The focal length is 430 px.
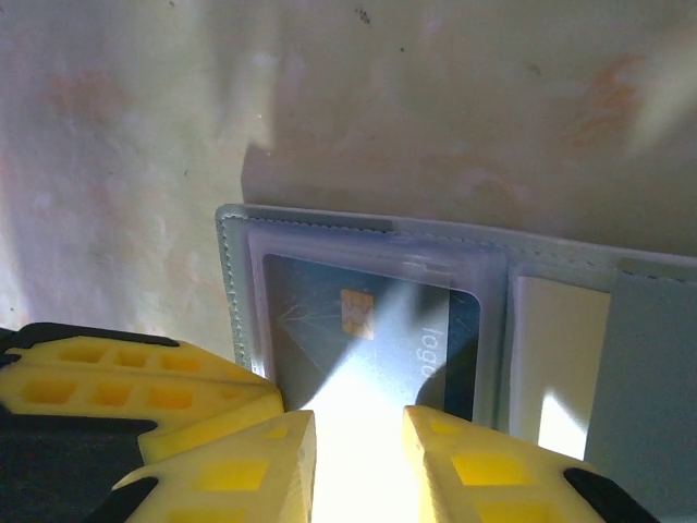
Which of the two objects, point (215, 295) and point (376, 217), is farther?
point (215, 295)

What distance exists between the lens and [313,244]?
9.6cm

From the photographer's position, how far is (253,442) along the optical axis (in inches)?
2.92

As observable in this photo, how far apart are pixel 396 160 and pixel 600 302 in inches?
1.89

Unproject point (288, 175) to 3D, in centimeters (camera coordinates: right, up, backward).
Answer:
(-1.7, 2.3, -11.2)

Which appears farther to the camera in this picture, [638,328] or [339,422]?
[339,422]

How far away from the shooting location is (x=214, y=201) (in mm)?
133

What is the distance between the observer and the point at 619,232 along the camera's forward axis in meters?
0.071

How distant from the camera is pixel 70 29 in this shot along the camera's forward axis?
0.507 ft

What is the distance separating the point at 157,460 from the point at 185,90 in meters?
0.101

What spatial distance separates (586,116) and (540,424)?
2.25 inches

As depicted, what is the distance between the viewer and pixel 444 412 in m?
0.088

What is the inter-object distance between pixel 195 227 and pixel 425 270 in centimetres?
9.2

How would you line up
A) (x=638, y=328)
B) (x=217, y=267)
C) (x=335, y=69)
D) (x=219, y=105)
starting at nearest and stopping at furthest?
(x=638, y=328)
(x=335, y=69)
(x=219, y=105)
(x=217, y=267)

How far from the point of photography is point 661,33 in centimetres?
6.1

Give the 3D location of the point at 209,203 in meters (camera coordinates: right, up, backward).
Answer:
(-0.045, 0.019, -0.135)

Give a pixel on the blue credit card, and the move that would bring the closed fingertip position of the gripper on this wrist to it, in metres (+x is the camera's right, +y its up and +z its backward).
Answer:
(376, 327), offset (0.004, 0.023, 0.002)

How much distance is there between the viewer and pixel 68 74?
0.165 m
